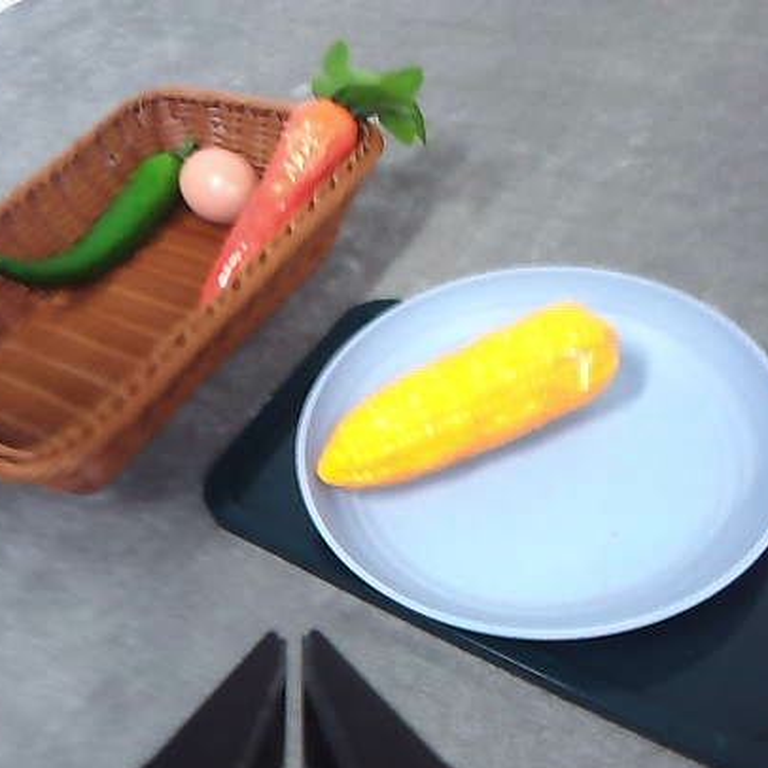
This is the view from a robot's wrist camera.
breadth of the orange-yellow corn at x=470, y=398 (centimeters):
4.4
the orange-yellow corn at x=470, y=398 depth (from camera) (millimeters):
351
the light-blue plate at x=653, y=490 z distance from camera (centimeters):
35.0
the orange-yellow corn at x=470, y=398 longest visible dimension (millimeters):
136
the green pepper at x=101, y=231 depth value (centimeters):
51.4
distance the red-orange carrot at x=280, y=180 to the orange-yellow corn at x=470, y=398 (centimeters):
17.7
